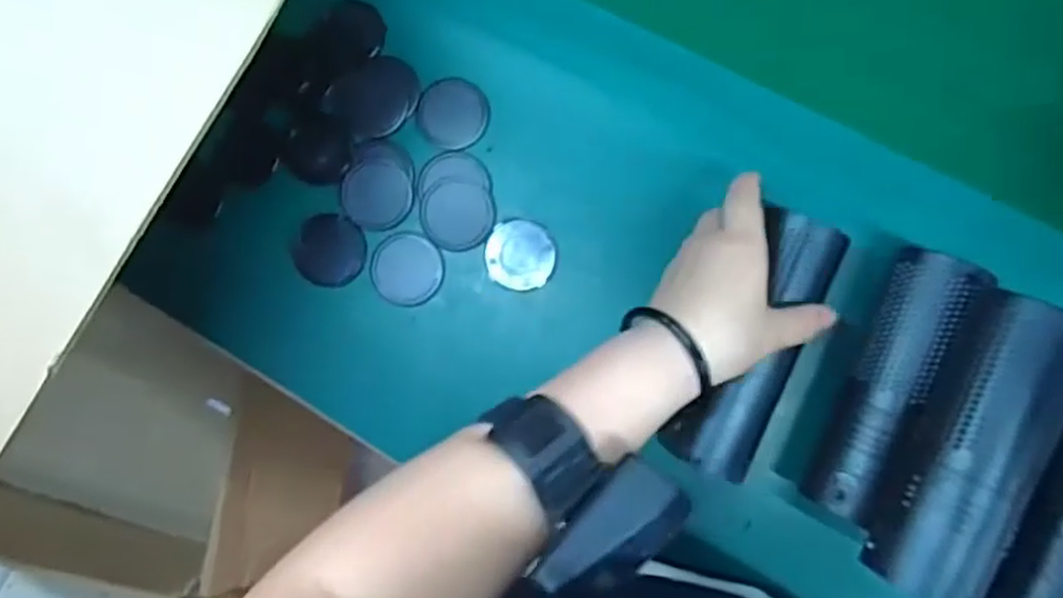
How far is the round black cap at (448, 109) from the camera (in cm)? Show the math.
Edges: (414, 114), (490, 114)
Physical size ≈ 5.4 cm
Size in pixels = 490 - 414 = 76 px
Focal length ≈ 750 px
Distance = focal length * physical size / size in pixels = 750 * 5.4 / 76 = 53.3 cm
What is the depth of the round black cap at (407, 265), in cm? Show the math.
Edges: (369, 269), (444, 269)
Physical size ≈ 5.2 cm
Size in pixels = 444 - 369 = 75 px
Distance = focal length * physical size / size in pixels = 750 * 5.2 / 75 = 52.0 cm
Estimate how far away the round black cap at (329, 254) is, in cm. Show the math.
Edges: (291, 250), (368, 250)
Physical size ≈ 5.4 cm
Size in pixels = 368 - 291 = 77 px
Distance = focal length * physical size / size in pixels = 750 * 5.4 / 77 = 52.6 cm
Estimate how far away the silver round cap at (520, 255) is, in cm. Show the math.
Edges: (520, 219), (520, 292)
Physical size ≈ 5.1 cm
Size in pixels = 292 - 219 = 73 px
Distance = focal length * physical size / size in pixels = 750 * 5.1 / 73 = 52.4 cm
